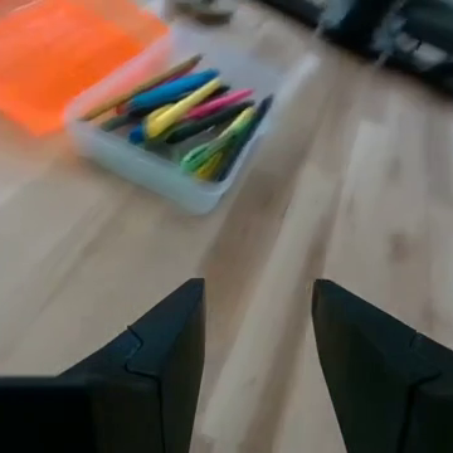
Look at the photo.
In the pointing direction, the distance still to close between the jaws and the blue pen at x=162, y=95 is 11.6 inches.
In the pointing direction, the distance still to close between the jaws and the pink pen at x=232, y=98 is 13.0 inches.
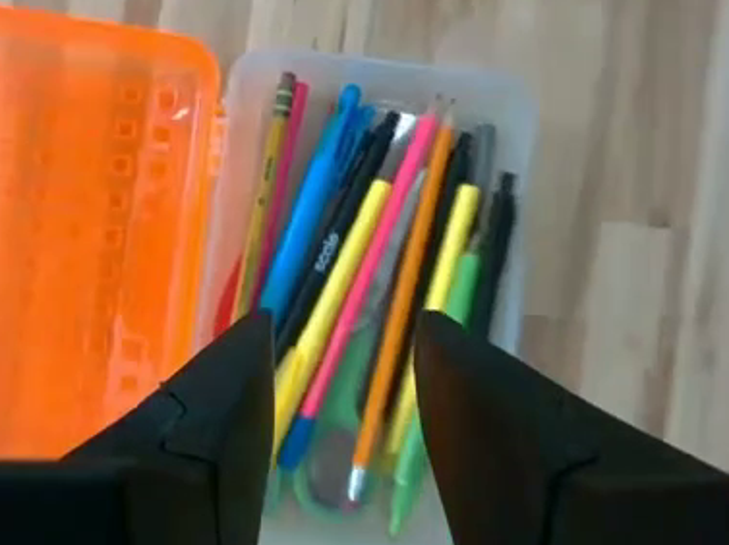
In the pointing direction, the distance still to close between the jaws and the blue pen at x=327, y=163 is 6.9 inches.
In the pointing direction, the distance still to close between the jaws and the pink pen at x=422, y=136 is 7.2 inches.
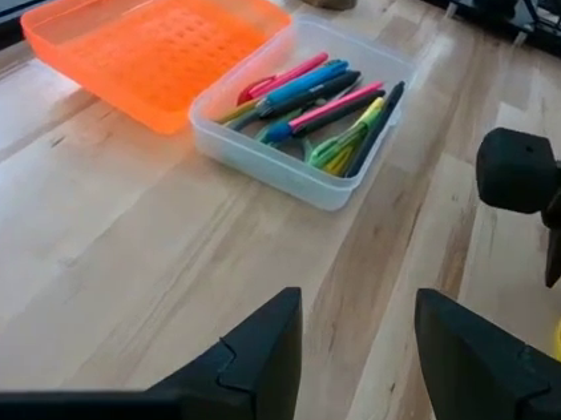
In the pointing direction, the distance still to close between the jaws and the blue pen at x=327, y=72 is 13.5 inches.
